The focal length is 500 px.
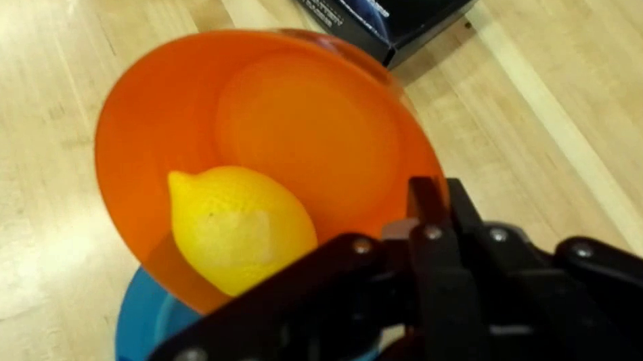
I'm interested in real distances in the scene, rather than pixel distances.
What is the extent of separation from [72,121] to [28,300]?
11.1 cm

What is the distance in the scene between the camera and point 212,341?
0.09 m

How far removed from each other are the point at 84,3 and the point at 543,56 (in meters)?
0.37

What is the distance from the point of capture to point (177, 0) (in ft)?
1.25

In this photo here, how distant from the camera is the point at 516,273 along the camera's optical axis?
10.4 cm

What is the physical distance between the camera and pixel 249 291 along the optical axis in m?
0.10

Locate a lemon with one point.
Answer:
(241, 231)

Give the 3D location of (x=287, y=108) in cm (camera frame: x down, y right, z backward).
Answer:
(-2.7, -1.2, -18.5)

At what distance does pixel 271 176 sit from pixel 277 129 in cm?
2.1

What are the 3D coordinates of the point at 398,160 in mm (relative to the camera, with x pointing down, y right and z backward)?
(-7, 29, -182)

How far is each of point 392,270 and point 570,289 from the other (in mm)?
40

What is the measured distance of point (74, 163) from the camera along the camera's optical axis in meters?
0.31

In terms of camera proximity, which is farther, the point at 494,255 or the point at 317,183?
the point at 317,183

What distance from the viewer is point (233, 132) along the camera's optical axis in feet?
0.64

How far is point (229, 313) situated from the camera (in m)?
0.10

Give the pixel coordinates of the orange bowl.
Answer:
(309, 117)

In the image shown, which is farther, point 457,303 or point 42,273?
point 42,273

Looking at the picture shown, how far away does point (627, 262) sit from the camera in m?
0.11
